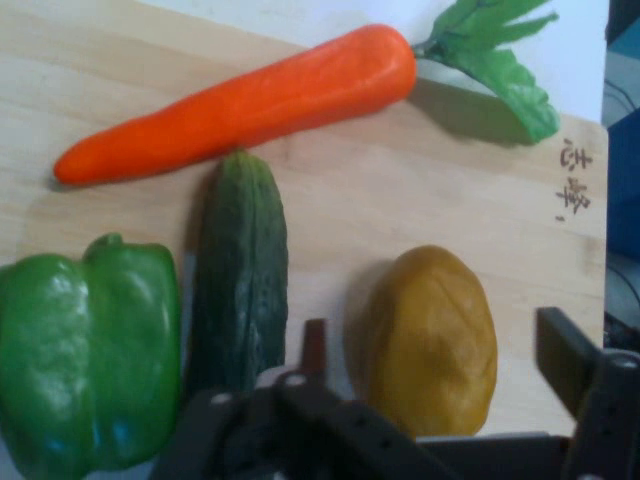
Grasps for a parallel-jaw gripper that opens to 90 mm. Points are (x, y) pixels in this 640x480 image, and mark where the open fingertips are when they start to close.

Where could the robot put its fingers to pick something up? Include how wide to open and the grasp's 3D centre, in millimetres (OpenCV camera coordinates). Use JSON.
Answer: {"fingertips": [[253, 54], [291, 165]], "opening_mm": 61, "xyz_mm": [-24, -64, 298]}

